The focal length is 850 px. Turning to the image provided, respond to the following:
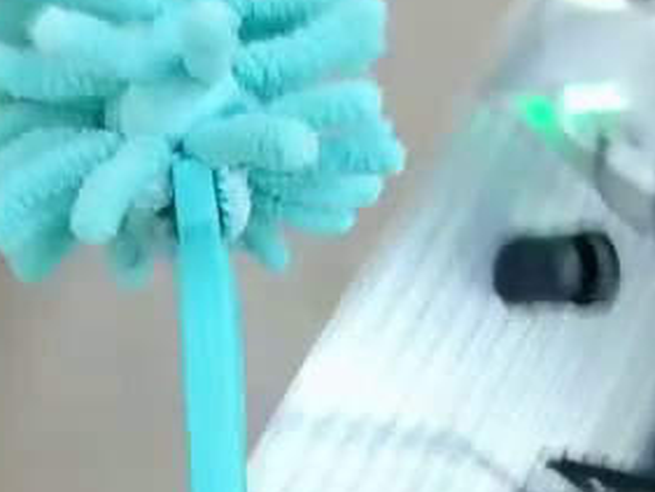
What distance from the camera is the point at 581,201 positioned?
907 mm

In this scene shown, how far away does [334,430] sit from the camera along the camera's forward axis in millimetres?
751

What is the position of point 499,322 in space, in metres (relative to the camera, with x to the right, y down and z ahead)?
(0.176, 0.074, 0.846)

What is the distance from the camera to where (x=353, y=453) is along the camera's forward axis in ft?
2.49

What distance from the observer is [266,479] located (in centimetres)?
71.6

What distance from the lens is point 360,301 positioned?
77.1 cm

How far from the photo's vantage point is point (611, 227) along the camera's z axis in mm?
929

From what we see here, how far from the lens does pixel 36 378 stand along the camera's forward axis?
0.49 m

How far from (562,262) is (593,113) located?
7.02 inches

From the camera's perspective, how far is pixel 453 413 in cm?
81.4

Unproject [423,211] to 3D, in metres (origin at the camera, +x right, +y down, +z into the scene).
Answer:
(0.092, -0.035, 0.811)

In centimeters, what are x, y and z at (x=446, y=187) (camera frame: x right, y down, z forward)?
(11.7, -5.8, 82.6)

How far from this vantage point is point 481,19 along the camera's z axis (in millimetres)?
677
